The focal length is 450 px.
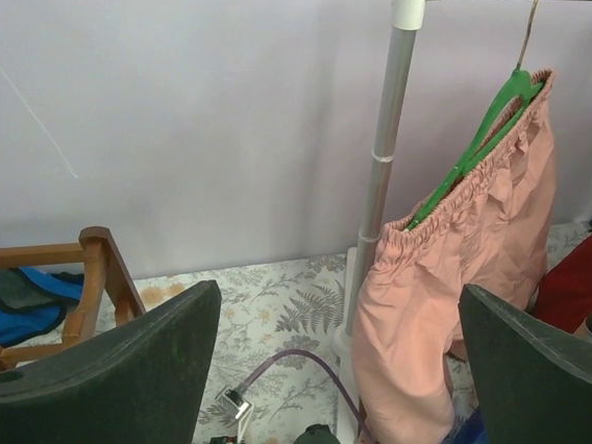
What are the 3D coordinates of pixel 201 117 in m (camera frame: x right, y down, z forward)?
(-0.119, -0.134, 0.596)

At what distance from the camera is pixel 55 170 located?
24.41 inches

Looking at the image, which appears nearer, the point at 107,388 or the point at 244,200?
the point at 107,388

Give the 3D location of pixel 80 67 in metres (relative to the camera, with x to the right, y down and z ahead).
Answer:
(-0.236, -0.171, 0.529)

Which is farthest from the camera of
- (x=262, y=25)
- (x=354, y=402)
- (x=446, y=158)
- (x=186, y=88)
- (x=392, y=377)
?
(x=446, y=158)

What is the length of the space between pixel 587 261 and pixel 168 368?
2.340ft

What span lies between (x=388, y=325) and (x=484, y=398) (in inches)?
9.61

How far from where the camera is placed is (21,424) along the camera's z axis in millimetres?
62

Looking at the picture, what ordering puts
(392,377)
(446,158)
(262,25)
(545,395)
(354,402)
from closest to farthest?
(545,395)
(392,377)
(262,25)
(354,402)
(446,158)

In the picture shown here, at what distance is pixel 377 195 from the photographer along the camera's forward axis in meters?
0.472

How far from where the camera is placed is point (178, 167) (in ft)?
2.122

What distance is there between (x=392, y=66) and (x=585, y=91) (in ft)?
1.598

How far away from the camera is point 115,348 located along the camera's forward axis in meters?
0.093

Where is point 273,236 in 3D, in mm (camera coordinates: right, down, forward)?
(-36, 25, 782)

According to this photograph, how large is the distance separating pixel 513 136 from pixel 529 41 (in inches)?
9.67

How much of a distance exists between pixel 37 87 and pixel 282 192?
1.107 ft

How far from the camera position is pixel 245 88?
0.577 m

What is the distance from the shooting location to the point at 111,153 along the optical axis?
0.614 metres

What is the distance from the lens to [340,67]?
1.890ft

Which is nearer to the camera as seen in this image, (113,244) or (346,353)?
(113,244)

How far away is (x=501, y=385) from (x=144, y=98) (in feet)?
1.805

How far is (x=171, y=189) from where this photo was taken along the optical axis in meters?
0.673

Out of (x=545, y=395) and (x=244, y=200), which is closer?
(x=545, y=395)
